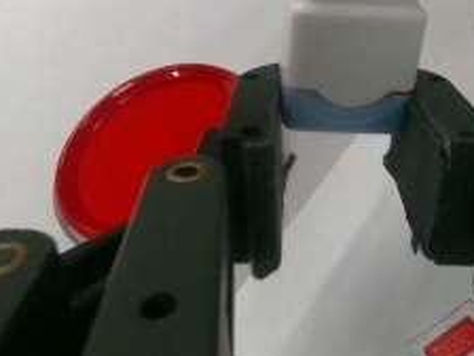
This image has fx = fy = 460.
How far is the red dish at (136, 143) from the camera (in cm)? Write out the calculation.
Actual span ≈ 7.0 cm
Edge pixels: (62, 210), (206, 66)
Span in pixels = √((206 − 62)² + (210 − 66)²) = 204 px
Distance from the camera = focal length × actual span / span in pixels = 460 × 7.0 / 204 = 15.8 cm
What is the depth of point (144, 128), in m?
0.17
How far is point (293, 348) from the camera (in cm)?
12.3
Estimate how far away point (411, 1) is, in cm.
9.3
